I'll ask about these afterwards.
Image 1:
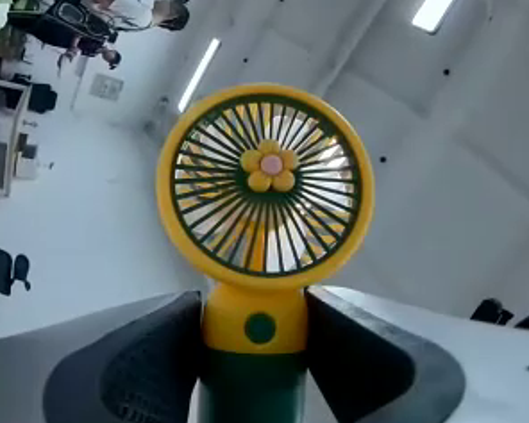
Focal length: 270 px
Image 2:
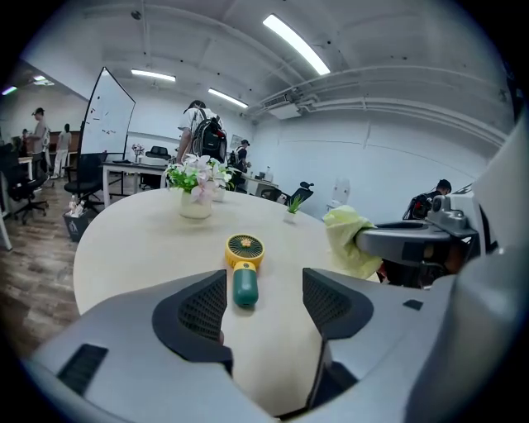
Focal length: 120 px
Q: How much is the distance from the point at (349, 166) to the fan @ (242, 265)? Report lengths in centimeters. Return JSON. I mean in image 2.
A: {"result_cm": 296.1}
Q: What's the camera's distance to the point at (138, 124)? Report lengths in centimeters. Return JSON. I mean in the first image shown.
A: {"result_cm": 497.0}
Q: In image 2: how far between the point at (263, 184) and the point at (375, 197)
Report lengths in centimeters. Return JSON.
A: {"result_cm": 292.5}
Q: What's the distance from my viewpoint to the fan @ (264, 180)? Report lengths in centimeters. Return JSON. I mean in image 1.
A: {"result_cm": 6.7}
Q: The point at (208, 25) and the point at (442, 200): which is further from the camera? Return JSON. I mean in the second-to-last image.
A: {"result": "point at (208, 25)"}
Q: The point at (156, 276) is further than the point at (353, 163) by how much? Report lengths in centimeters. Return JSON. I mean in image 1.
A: {"result_cm": 306.6}
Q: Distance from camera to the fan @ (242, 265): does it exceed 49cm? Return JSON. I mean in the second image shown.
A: {"result": false}
